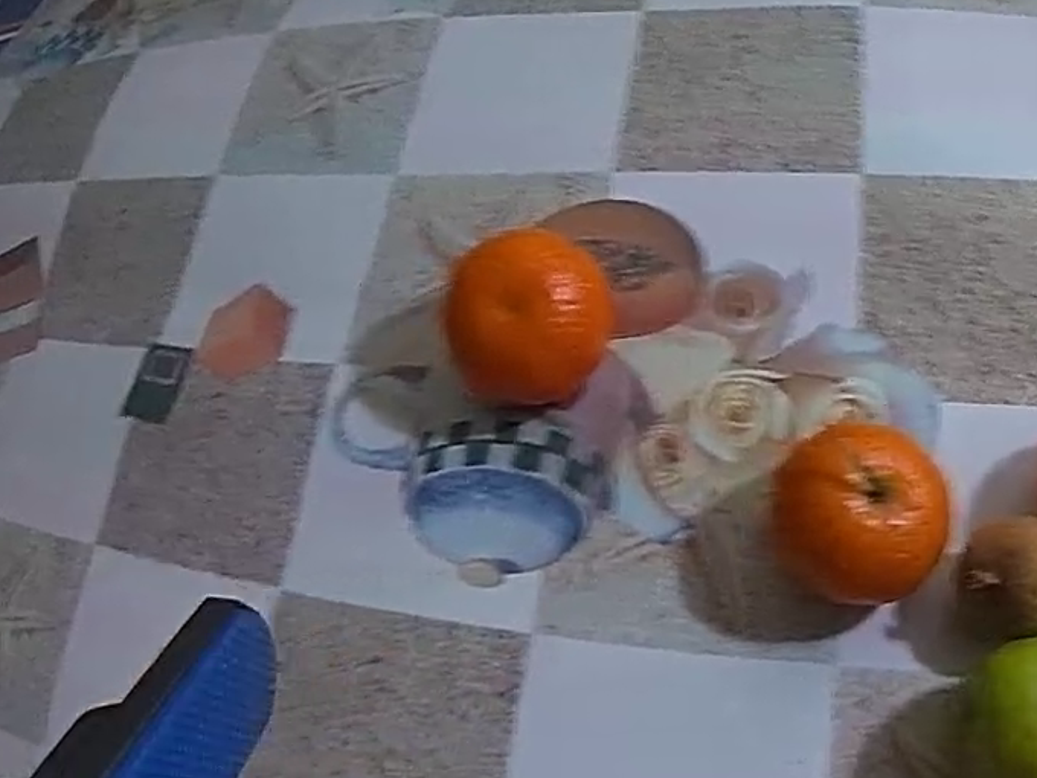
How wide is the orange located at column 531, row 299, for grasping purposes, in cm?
3.8
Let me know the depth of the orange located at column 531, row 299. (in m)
0.202
